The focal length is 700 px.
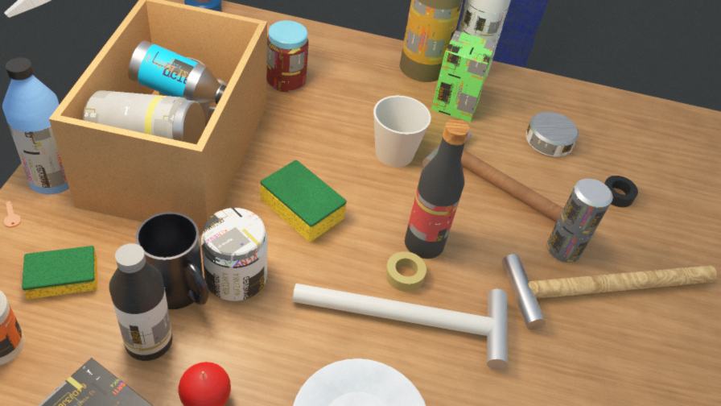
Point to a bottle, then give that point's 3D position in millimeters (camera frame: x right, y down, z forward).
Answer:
[34, 127], at (-433, -100, 924)

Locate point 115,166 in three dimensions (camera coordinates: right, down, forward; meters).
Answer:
(-0.325, -0.049, 0.925)

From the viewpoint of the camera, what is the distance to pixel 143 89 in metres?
1.142

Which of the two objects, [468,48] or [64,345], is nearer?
[64,345]

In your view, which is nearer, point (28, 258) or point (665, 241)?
point (28, 258)

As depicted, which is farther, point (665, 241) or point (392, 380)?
point (665, 241)

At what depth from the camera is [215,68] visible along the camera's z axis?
114.8 cm

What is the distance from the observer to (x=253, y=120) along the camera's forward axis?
112.9cm

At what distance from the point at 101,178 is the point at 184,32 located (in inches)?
11.59

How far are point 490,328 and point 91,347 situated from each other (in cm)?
50.9

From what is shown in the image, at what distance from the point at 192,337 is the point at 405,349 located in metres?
0.275

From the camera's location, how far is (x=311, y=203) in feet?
3.310

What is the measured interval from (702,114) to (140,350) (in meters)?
1.088

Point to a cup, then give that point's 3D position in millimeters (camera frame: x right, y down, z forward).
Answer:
[399, 120], at (64, -136, 1149)

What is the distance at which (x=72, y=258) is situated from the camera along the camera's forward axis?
3.009 ft

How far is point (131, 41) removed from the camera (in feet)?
3.464

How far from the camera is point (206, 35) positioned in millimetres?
1103

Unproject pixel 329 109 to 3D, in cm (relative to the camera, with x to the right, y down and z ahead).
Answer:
(-5.4, -16.3, 121.3)

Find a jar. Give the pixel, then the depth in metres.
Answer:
(147, 114), 0.911 metres

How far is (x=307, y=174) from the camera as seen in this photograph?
1.047m
